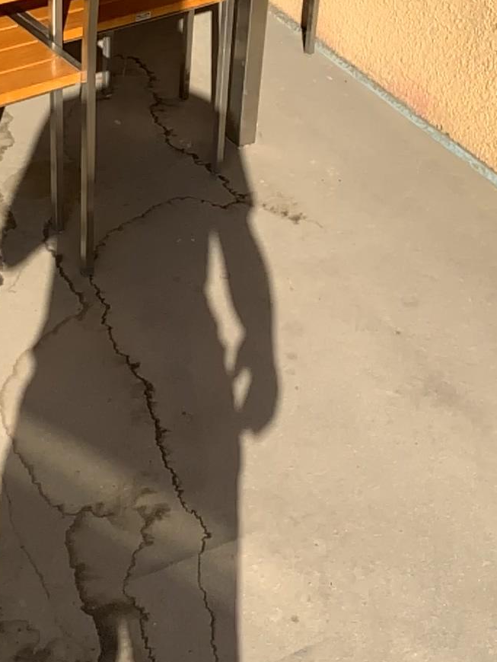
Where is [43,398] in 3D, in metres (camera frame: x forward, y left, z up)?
(2.16, 0.36, -0.12)

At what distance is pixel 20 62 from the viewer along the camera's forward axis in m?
2.18

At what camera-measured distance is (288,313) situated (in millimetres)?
2415

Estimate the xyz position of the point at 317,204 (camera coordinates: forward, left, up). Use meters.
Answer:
(2.72, -0.15, 0.28)

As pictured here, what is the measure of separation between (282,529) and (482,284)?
82 cm

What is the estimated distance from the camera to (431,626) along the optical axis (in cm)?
185

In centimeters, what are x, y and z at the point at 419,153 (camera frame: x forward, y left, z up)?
(293, -41, 43)

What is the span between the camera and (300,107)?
306 centimetres

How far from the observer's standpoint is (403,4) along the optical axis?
3.00 metres

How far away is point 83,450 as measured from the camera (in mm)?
2071

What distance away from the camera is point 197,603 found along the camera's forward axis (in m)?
1.84

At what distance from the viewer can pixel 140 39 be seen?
320 centimetres

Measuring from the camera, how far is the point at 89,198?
8.69 feet
